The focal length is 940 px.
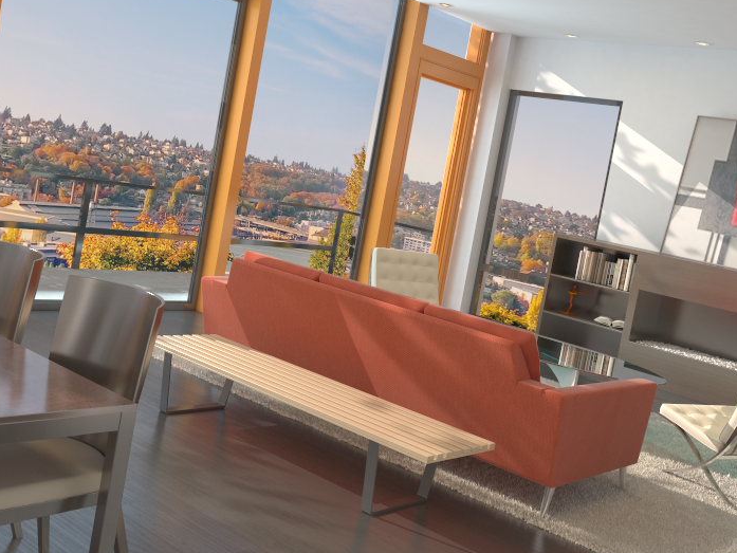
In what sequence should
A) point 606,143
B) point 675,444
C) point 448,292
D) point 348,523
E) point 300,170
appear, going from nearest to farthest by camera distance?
point 348,523
point 675,444
point 300,170
point 606,143
point 448,292

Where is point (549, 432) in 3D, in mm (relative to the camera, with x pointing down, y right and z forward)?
(705, 816, 4216)

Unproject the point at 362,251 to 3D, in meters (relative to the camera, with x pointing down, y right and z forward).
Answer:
(-0.26, -0.06, 9.52)

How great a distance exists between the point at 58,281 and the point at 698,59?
6023mm

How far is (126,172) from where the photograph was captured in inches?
291

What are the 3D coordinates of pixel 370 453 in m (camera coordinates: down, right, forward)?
(0.76, 0.01, 4.08)

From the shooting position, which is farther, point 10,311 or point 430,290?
point 430,290

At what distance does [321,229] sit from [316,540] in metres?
5.54

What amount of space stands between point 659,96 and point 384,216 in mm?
2954

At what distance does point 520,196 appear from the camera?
33.0 ft

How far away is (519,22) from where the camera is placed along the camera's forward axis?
9.17 metres

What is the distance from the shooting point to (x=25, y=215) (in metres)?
6.87

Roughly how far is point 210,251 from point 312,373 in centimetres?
331

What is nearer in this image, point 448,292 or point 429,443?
point 429,443

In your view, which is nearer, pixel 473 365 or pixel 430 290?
pixel 473 365

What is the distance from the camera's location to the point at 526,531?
4.21 m

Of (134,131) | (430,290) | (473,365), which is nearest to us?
(473,365)

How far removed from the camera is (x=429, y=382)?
15.3ft

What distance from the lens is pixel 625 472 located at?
4.89 m

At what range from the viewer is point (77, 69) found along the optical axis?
6907 mm

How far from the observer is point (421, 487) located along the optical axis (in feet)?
14.5

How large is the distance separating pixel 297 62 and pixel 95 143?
2.10 meters

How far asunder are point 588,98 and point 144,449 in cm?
657
